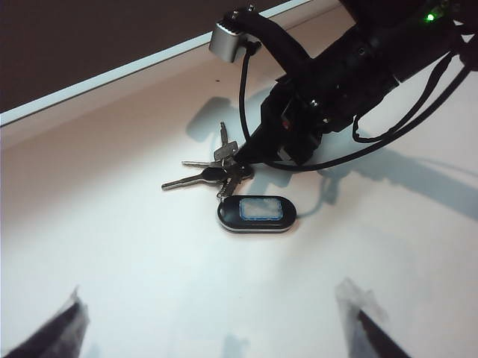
Along the approach axis only, how far from the fingertips to the black oval fob? Tell me briefly.
Answer:
Estimated 7.0 inches.
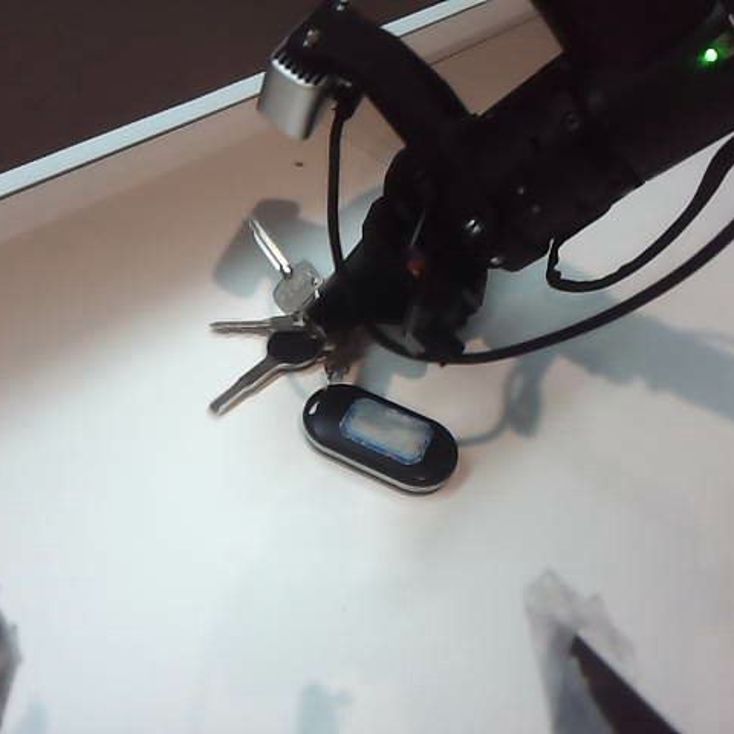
Along the approach axis only, how far from the fingertips to the black oval fob at (366, 431)? Tell me briefly.
Answer:
Estimated 7.0 inches.
